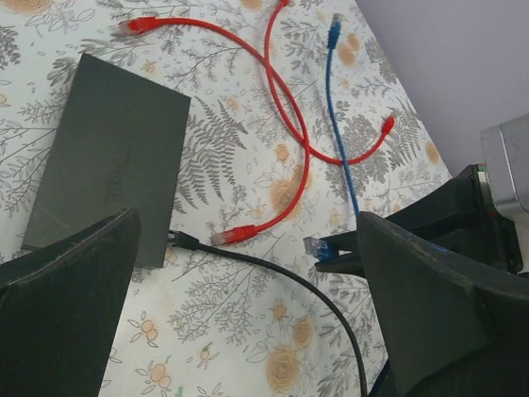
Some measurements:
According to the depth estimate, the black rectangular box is 29.7 centimetres from the camera.
